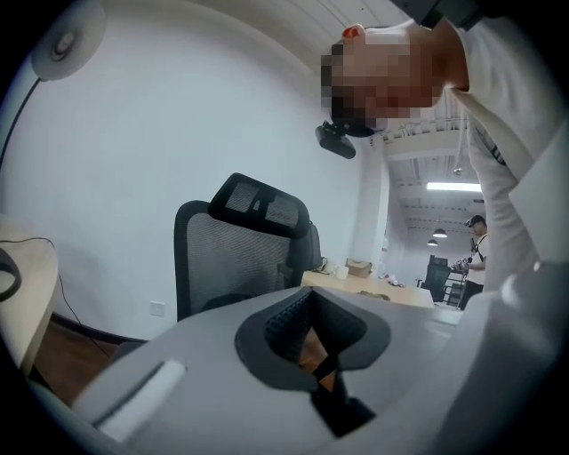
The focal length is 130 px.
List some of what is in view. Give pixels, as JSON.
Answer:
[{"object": "mesh backrest", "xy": [245, 252]}]

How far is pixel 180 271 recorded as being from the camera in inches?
11.05

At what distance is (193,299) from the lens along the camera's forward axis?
0.295m
